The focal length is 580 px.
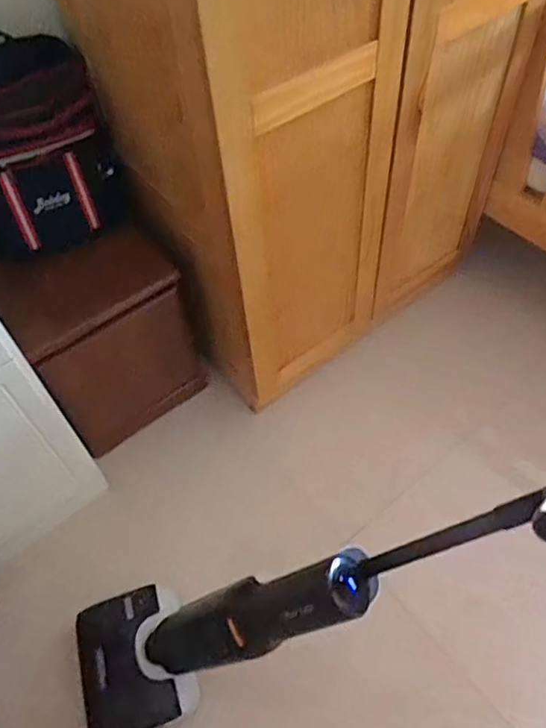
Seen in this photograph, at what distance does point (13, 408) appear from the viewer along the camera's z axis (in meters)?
1.067

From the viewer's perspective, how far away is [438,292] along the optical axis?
5.666ft

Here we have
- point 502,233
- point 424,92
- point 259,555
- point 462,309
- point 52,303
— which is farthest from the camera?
point 462,309

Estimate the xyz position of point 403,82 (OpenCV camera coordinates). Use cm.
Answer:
(24.5, -53.1, 106.6)

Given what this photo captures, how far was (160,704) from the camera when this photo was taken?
115.1cm

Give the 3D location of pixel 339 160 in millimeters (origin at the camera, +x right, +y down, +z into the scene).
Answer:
(132, -402, 1123)

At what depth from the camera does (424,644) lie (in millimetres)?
1253

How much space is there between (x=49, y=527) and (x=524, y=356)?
4.751 ft

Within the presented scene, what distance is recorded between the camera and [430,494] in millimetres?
1489

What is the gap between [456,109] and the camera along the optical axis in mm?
1259

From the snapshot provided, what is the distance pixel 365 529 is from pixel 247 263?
0.665m

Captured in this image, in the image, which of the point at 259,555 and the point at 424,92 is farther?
the point at 259,555

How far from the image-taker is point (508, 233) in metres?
1.582

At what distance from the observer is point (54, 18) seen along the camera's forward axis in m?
1.009

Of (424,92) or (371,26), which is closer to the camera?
(371,26)

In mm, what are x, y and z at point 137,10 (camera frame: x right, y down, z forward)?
(-201, -525, 834)

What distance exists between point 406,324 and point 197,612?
107.3cm

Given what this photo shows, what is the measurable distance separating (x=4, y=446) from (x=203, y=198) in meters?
0.618

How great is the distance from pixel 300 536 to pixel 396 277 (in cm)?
75.8

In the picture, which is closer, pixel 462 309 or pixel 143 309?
pixel 143 309

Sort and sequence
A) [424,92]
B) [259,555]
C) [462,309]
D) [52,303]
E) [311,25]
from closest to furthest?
[311,25] < [424,92] < [52,303] < [259,555] < [462,309]

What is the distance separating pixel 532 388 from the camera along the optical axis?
1.868 m

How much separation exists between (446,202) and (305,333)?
1.655 feet
